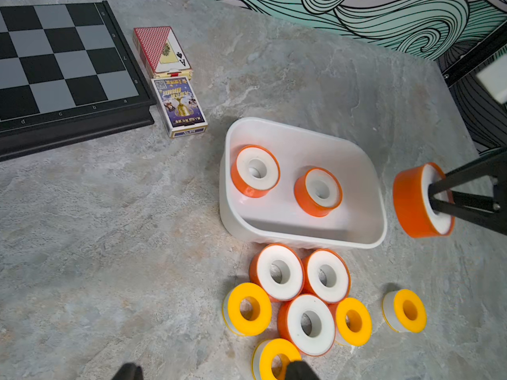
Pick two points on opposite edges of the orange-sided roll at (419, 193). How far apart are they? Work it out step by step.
True size ≈ 6.6 cm
Edges: (414, 168), (429, 236)
Size in the image = sqrt((429 - 414)^2 + (236 - 168)^2) = 70 px
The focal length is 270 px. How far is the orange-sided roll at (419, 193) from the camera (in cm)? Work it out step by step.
Depth = focal length * true size / size in the image = 270 * 6.6 / 70 = 25.5 cm
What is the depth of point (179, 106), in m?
0.401
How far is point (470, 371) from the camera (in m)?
0.412
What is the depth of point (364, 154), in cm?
42.8
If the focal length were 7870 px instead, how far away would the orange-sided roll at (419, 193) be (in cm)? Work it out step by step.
Depth = focal length * true size / size in the image = 7870 * 6.6 / 70 = 742.0 cm
